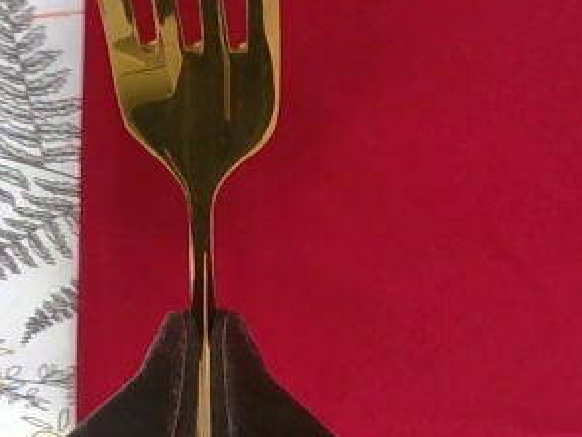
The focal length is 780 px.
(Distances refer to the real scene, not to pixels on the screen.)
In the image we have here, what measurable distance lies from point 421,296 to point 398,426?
0.047 metres

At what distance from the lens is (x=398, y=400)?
20.8 centimetres

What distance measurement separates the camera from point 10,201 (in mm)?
161

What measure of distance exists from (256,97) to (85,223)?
2.49 inches

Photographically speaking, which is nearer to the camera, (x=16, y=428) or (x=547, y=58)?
(x=547, y=58)

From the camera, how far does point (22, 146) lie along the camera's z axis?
153mm

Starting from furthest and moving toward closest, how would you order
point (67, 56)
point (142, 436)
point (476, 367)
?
point (476, 367), point (67, 56), point (142, 436)

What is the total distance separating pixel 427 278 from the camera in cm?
18.3

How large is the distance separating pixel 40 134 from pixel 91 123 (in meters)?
0.011

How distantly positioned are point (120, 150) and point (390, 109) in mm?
54

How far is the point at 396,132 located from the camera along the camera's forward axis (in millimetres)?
159

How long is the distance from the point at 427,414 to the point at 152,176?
0.342 ft

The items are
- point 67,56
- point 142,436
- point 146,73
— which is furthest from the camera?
point 67,56

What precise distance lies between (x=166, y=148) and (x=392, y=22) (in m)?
0.053

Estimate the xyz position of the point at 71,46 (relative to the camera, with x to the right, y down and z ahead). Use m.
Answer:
(-0.041, -0.032, 0.142)

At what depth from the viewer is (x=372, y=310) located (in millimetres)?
187

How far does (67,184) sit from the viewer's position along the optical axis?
0.525ft

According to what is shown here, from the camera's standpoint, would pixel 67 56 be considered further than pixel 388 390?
No

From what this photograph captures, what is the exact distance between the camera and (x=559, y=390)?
0.690ft

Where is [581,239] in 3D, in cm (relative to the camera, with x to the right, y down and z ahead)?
(6.5, 0.5, 18.0)

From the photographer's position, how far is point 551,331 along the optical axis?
197 mm

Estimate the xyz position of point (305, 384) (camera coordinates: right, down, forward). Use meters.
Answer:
(0.004, 0.043, 0.201)

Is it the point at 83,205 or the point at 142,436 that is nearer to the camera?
the point at 142,436
